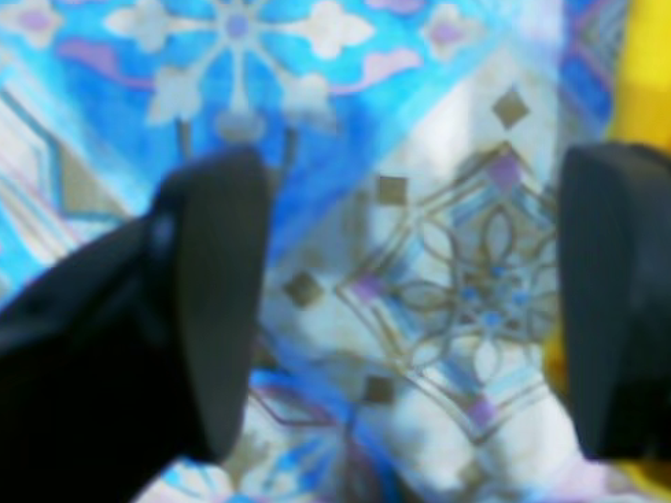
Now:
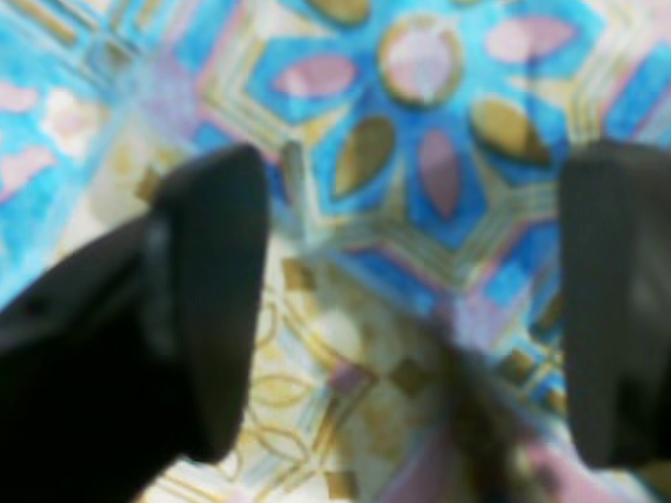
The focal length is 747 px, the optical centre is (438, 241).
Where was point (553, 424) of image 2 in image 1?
out of view
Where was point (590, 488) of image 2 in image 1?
out of view
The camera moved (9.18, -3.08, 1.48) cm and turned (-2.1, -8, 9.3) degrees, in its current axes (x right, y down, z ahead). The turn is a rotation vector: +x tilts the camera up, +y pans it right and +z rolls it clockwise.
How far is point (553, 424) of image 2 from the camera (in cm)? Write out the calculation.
In image 1: out of view, so can't triangulate
Depth ≈ 16.2 cm
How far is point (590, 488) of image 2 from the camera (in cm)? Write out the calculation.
In image 1: out of view, so can't triangulate
Depth ≈ 16.6 cm
